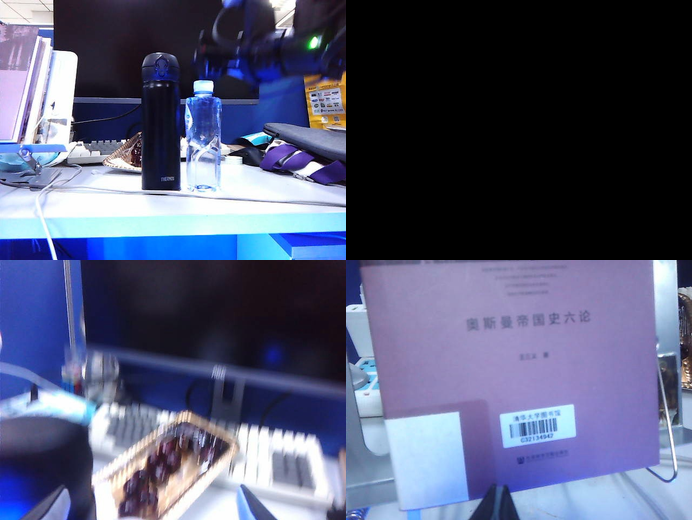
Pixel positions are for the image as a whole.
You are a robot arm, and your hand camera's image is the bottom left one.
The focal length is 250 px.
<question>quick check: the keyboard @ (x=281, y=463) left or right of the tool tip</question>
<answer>Right.</answer>
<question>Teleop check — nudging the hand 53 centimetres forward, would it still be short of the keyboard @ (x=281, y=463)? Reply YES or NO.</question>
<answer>NO.</answer>
